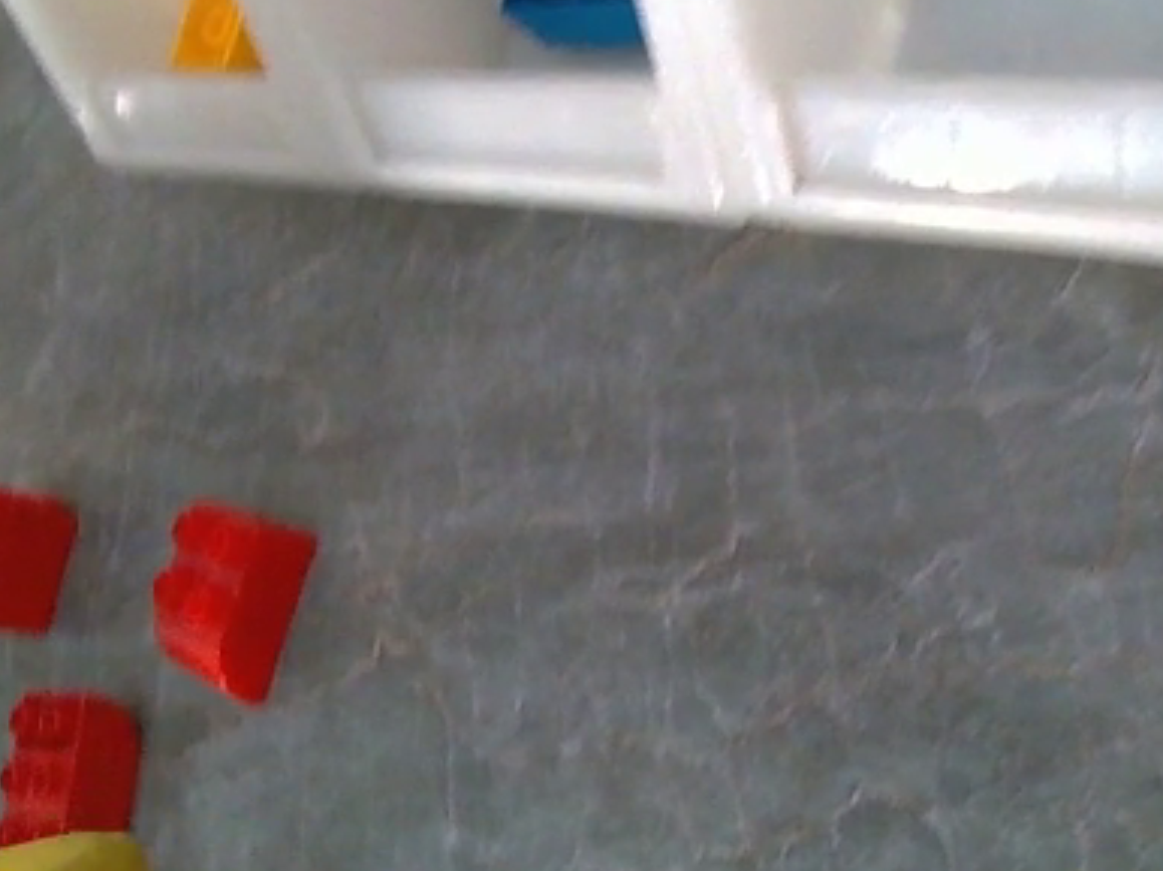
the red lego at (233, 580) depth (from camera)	30.1 cm
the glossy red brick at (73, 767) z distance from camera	31.9 cm
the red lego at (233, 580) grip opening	3.6 cm
